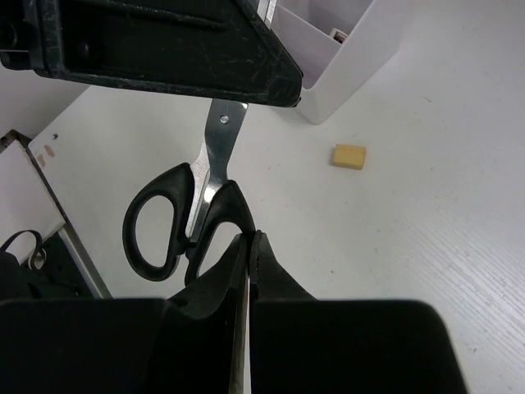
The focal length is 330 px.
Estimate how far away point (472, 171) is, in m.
0.322
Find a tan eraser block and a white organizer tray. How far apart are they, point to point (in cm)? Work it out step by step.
Tan eraser block: pixel (349, 155), depth ≈ 35.0 cm
White organizer tray: pixel (344, 49), depth ≈ 30.1 cm
Difference across the image ≈ 9.4 cm
Depth difference = 35.0 − 30.1 = 4.9 cm
Distance = √(difference across the image² + depth difference²) = √(9.4² + 4.9²) = 10.6 cm
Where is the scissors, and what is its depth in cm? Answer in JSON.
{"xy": [209, 185], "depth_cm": 14.4}
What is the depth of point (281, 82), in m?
0.119
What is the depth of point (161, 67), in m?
0.112
